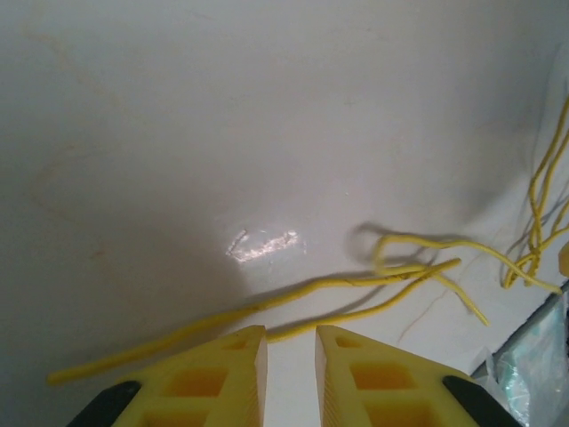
In the real scene, the spot at (441, 168) and the spot at (404, 285) are separated by 51 millimeters, point to point.
The distance from the camera to the spot at (404, 285) is 146 millimeters.
Looking through the camera, the spot at (263, 164) is about 96 millimeters away.
